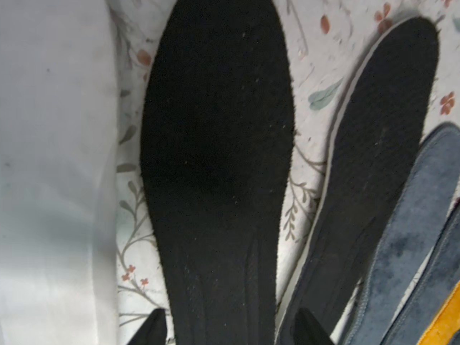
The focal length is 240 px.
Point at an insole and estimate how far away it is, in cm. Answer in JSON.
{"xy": [218, 108], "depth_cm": 11.3}
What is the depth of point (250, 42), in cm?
10.8
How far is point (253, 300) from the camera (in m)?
0.156
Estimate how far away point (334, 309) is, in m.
0.194
